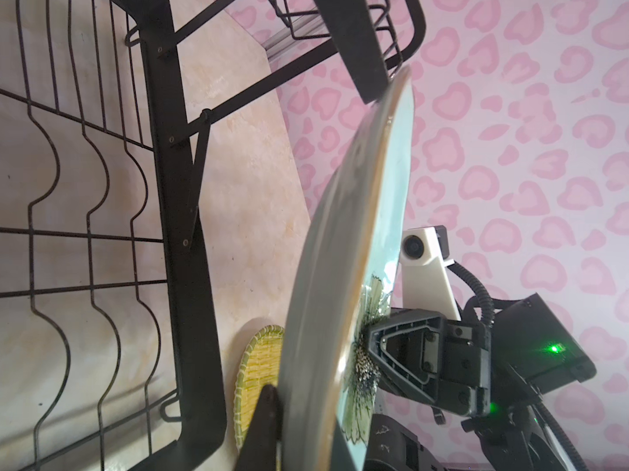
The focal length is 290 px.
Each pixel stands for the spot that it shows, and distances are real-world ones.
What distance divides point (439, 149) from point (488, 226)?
18.1cm

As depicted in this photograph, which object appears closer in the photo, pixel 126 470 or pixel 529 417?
pixel 126 470

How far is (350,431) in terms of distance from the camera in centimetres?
10.7

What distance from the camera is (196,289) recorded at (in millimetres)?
245

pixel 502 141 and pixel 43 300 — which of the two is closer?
pixel 43 300

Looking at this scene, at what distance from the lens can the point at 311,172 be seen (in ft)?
2.464

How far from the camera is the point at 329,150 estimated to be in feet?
2.405

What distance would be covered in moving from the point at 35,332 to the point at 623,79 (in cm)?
86.2

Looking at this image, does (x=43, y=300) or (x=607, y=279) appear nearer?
(x=43, y=300)

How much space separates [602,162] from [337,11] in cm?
67.8

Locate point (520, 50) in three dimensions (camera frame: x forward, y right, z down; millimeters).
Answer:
(593, 391, -332)

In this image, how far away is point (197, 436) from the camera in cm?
22.4

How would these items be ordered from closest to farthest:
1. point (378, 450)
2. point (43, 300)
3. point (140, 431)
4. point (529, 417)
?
point (43, 300), point (140, 431), point (529, 417), point (378, 450)

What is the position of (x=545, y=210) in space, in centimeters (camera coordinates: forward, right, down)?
(60.0, 44.1, -4.6)

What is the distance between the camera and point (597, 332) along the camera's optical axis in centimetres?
58.5

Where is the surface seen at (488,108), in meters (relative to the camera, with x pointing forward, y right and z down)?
(0.618, 0.347, -0.240)

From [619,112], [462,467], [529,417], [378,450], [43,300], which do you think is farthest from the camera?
[462,467]

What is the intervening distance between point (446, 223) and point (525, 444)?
443 millimetres

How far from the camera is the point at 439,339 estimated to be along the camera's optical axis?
0.235m

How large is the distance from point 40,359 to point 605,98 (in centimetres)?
84.4

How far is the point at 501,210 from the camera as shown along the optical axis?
624 mm

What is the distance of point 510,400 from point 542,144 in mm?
507

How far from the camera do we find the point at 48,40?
0.738 ft
